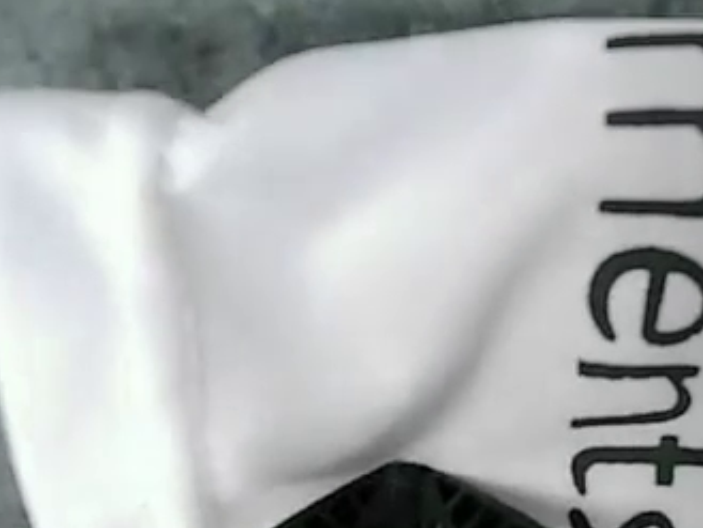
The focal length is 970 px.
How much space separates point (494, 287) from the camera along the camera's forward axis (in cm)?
10.3

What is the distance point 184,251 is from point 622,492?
0.057 meters

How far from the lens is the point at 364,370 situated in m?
0.108

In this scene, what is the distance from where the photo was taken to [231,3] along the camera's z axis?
9.6 cm

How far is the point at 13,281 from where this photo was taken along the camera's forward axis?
107 mm

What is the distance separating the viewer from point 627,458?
110mm

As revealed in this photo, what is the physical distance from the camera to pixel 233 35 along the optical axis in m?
0.097

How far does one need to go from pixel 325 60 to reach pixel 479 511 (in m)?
0.054

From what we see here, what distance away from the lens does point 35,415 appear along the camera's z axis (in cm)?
11.3

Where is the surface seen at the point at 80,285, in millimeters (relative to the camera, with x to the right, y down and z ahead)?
(-29, 2, 108)

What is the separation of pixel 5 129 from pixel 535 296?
2.23 inches

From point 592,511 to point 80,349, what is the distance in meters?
0.062

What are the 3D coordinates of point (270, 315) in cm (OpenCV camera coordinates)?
(-0.9, 0.6, 10.6)

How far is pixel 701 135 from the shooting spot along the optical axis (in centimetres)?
9.7

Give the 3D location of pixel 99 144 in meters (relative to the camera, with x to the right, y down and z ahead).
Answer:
(-0.025, -0.012, 0.102)

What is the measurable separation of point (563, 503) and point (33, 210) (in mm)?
67

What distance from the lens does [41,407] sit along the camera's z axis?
11.2 cm

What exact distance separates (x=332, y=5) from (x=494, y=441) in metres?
0.052
